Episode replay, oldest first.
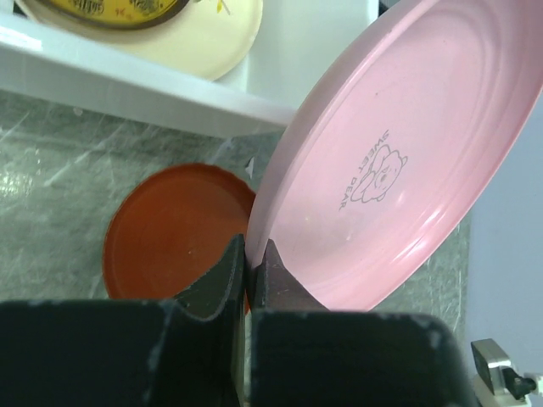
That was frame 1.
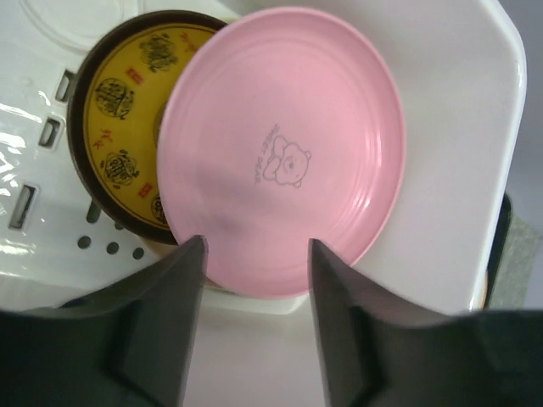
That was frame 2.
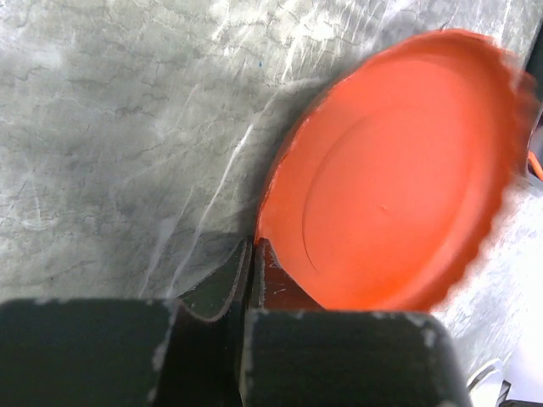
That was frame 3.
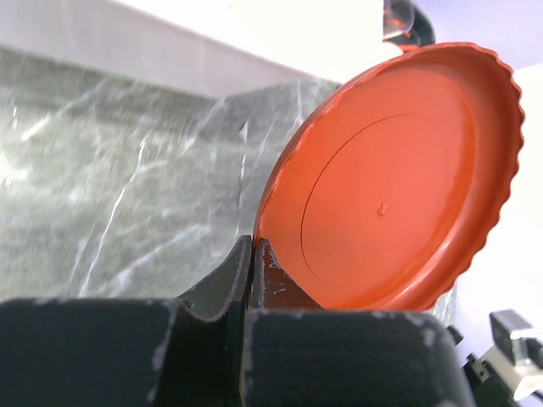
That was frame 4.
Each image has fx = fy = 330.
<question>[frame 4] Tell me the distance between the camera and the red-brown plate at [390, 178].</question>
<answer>approximately 7.1 inches</answer>
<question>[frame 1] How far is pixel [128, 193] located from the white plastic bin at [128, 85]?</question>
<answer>approximately 6.7 inches</answer>
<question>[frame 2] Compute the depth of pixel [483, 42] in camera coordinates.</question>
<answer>approximately 9.0 inches</answer>
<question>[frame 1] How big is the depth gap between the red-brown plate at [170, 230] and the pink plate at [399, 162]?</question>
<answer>approximately 5.4 inches</answer>
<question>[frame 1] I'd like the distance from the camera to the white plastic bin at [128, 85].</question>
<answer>approximately 5.8 inches</answer>
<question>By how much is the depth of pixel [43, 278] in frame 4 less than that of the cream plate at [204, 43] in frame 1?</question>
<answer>1.9 inches</answer>
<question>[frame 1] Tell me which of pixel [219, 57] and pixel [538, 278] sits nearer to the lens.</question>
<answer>pixel [219, 57]</answer>
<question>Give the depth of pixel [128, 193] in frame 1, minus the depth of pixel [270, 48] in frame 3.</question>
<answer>6.6 inches</answer>
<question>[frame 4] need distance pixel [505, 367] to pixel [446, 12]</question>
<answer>approximately 22.1 inches</answer>
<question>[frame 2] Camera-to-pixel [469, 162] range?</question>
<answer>approximately 9.8 inches</answer>
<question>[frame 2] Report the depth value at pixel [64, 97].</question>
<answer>approximately 8.2 inches</answer>
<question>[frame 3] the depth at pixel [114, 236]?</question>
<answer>approximately 4.6 inches</answer>
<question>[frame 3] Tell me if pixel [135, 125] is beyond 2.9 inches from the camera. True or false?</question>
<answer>true</answer>
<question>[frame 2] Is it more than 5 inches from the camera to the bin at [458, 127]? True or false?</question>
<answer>true</answer>
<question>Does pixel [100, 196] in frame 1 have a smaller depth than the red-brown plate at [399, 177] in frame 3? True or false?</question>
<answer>false</answer>
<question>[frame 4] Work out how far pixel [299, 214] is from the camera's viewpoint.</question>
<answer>approximately 6.2 inches</answer>
